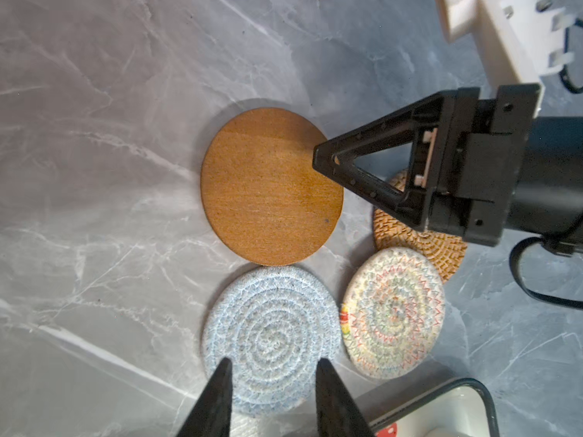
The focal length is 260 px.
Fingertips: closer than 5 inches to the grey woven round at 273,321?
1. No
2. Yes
2. Yes
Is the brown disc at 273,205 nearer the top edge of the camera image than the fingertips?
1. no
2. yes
2. yes
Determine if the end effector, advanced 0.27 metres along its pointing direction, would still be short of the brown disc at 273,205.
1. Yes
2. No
2. No
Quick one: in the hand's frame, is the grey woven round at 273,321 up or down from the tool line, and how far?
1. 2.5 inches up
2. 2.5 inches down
2. 2.5 inches down
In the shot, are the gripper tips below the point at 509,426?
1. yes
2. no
2. no
